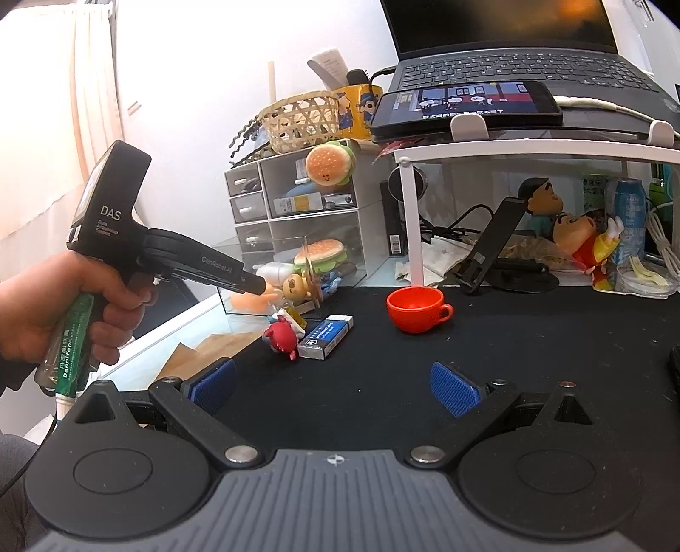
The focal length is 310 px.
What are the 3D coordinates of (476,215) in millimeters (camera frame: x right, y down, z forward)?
(228, -114, 468)

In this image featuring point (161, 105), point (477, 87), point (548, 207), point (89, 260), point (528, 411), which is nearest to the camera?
point (528, 411)

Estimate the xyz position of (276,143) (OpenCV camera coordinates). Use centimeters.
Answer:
(-8.2, -19.7, 40.0)

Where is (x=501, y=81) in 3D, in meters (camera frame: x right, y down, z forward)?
(0.158, -0.195, 0.223)

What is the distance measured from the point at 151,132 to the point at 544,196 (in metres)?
0.969

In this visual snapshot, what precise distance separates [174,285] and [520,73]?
38.18 inches

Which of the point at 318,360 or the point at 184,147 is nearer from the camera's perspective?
the point at 318,360

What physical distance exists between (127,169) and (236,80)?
1.808 ft

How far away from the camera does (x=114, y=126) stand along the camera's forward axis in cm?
74.2

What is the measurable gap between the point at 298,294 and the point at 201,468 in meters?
0.266

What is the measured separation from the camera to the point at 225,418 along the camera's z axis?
0.638 ft

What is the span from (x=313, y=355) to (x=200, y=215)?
0.657 metres

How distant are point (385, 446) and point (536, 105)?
27.1 centimetres

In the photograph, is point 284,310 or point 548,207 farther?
point 548,207

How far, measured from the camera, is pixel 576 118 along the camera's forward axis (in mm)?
174

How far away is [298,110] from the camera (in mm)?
362

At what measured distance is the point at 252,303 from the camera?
0.339m

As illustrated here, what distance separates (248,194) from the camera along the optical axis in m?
0.465

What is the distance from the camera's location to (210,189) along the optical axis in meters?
0.711

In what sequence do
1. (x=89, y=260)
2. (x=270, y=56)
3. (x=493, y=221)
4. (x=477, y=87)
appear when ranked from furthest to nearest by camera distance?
(x=270, y=56)
(x=493, y=221)
(x=477, y=87)
(x=89, y=260)

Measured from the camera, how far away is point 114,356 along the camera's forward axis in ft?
0.642

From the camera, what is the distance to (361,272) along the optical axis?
1.398ft

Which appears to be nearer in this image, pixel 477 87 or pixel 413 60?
pixel 477 87
